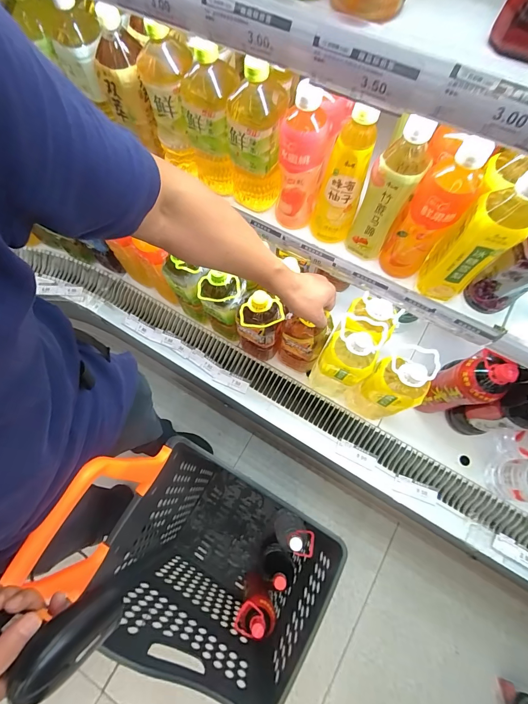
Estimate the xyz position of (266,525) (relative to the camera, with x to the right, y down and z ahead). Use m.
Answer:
(0.001, 0.633, 1.220)

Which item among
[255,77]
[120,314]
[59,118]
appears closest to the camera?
[59,118]

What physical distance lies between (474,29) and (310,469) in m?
1.300

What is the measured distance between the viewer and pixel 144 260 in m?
0.793

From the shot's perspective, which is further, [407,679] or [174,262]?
[407,679]

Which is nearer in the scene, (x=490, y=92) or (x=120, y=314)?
(x=490, y=92)

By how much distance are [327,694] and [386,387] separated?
47.23 inches

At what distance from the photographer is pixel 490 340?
56.1 centimetres

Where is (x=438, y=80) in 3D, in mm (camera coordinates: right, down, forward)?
(149, -234, 291)

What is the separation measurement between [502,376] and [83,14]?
0.958m

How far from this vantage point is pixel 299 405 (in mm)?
926

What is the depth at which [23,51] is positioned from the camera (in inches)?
6.94

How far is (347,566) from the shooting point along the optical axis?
1.283 meters

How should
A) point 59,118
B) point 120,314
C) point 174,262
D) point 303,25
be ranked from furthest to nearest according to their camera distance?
point 120,314 → point 174,262 → point 303,25 → point 59,118

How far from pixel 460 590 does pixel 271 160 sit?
61.65 inches

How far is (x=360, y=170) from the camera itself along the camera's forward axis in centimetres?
45.2

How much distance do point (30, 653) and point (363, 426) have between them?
78.0 centimetres

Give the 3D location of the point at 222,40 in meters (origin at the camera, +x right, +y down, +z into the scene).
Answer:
(-0.047, -0.339, 0.351)

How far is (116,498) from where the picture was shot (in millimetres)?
1029

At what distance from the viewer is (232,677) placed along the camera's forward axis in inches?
29.70

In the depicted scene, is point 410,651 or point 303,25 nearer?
point 303,25

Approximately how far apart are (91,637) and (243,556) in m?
0.983

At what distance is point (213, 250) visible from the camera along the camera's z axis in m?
0.411
